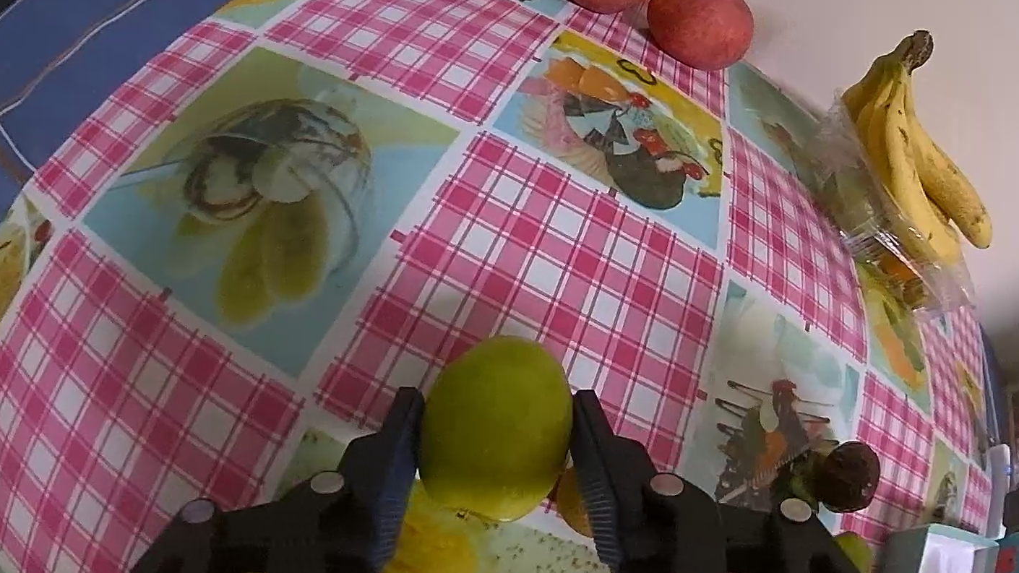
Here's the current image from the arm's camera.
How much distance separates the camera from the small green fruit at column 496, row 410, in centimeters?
9.7 centimeters
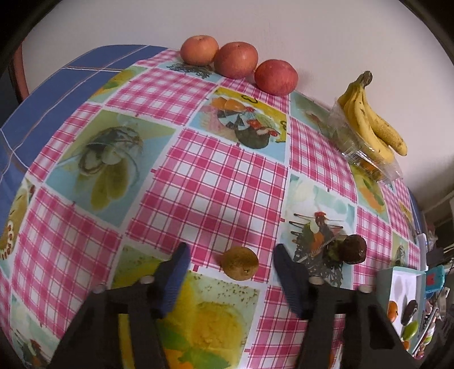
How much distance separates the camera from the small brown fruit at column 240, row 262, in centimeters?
11.2 centimeters
